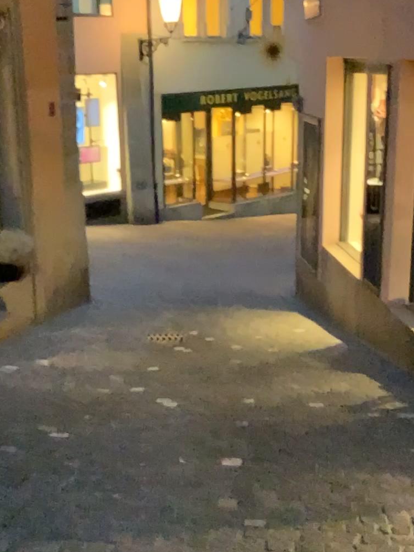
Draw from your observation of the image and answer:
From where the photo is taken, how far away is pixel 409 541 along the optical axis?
3.26 meters

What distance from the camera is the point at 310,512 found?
11.7 ft

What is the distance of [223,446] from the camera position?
176 inches

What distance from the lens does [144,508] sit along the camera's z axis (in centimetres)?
364
